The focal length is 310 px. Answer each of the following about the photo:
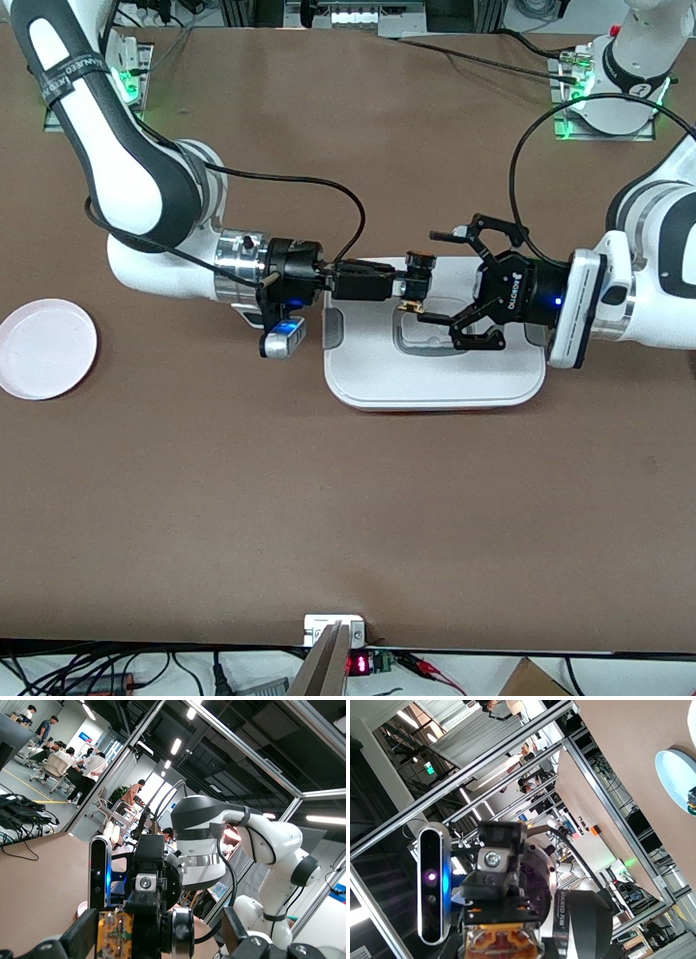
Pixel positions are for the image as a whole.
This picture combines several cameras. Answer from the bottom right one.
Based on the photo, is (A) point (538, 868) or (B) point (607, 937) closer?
(A) point (538, 868)

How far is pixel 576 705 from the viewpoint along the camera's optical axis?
3.806 ft

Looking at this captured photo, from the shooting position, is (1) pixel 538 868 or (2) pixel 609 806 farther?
(2) pixel 609 806

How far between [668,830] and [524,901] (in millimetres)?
993

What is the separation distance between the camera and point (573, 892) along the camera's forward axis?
0.334 m

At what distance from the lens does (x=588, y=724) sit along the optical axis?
1158mm

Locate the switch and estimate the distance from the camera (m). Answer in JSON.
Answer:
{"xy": [500, 954], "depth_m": 0.132}

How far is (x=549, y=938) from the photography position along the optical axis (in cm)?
14.8

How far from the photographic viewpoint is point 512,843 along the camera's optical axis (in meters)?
0.188

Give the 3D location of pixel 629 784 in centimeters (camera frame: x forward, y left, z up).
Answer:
(113.6, -39.2, 16.5)

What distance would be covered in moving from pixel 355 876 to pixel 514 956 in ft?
4.454

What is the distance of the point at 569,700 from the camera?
1.200 metres

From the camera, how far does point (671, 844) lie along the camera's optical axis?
1080 mm

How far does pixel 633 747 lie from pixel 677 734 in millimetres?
256

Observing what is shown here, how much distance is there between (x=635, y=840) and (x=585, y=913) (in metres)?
1.521

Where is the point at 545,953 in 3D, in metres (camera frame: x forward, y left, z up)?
(0.135, -0.010, -0.055)

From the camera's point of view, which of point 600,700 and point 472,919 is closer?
point 472,919

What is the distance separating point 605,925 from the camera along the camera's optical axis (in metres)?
0.323
